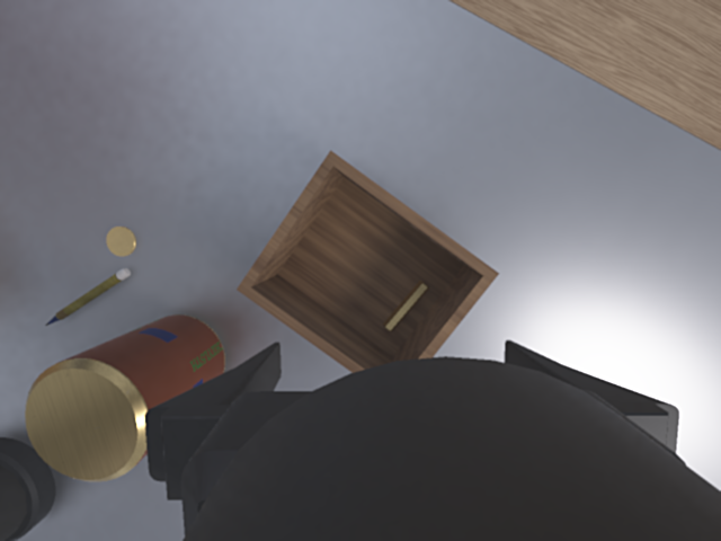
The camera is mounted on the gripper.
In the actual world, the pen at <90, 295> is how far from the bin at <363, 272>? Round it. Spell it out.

nine inches

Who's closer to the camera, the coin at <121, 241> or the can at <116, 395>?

the can

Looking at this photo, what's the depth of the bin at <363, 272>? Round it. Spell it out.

twelve inches

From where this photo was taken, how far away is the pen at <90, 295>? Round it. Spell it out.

twelve inches

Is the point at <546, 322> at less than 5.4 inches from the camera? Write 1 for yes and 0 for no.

0

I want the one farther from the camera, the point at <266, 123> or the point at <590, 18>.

the point at <590, 18>

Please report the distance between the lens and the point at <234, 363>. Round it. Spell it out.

thirteen inches

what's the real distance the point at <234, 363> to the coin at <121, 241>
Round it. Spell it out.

five inches

